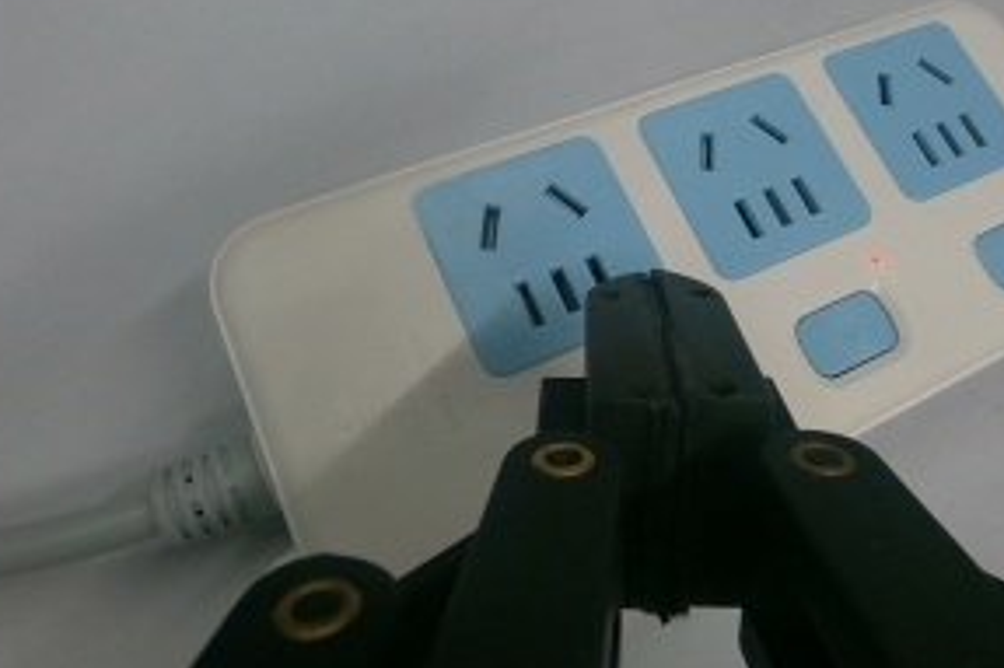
Input: To drag the blue switch button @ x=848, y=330 across to the power strip, does it go up or down in the image?
Output: up
Input: Can you tell me if the blue switch button is too wide for a gripper that opens to 3 cm? True or false?
Output: false
